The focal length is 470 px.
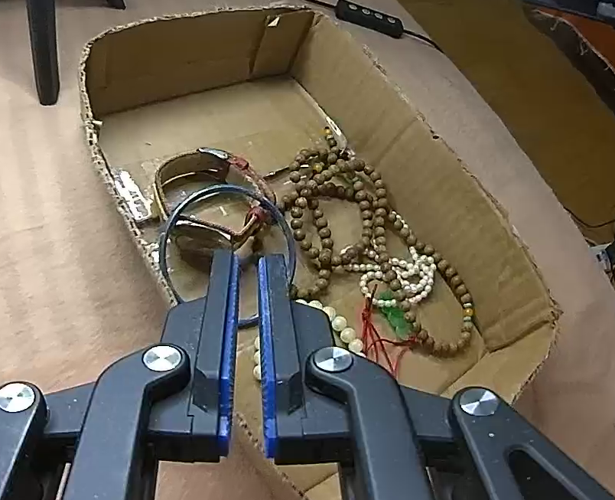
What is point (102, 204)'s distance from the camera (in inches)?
9.47

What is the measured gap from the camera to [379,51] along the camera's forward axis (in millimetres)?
398

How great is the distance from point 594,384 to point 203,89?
36.6cm

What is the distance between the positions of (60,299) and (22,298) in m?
0.020

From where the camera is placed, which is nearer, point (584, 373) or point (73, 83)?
point (73, 83)

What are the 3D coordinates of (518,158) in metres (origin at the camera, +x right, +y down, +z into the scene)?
(0.197, -0.075, 0.402)

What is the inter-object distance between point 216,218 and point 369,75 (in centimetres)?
13.2

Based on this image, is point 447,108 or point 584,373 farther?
point 447,108

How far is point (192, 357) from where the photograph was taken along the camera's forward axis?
0.089 meters

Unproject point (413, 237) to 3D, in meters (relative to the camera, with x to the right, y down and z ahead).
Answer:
(0.067, -0.006, 0.293)

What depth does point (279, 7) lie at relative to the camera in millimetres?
272

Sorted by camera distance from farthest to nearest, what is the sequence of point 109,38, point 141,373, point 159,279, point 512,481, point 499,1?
1. point 499,1
2. point 109,38
3. point 159,279
4. point 141,373
5. point 512,481

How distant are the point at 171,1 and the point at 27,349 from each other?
0.970 feet

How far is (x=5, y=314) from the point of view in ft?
0.641

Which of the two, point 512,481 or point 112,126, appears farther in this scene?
point 112,126

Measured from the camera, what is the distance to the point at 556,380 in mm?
297

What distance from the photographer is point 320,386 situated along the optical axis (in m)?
0.085

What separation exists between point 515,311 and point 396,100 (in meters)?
0.146

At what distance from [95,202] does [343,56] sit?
181mm

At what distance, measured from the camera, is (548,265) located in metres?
0.348

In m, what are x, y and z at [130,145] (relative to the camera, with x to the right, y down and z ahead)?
(-0.103, -0.059, 0.256)

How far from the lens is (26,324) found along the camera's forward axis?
0.198 m

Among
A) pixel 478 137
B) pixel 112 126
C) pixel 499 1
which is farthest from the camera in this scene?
pixel 499 1
